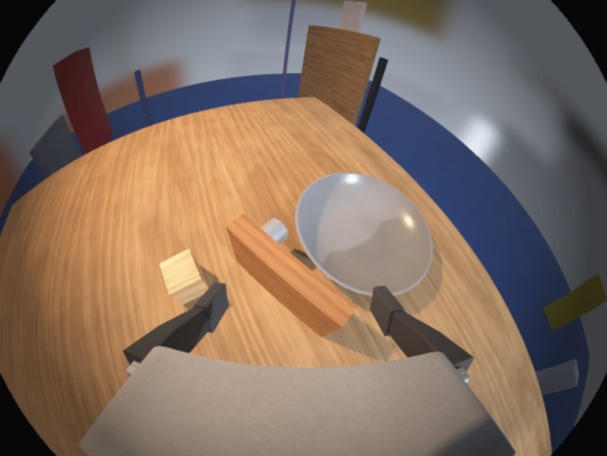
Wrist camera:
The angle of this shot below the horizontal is 54 degrees.
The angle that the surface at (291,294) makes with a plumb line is 0 degrees.
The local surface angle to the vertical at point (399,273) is 53 degrees.
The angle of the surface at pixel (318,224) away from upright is 60 degrees.
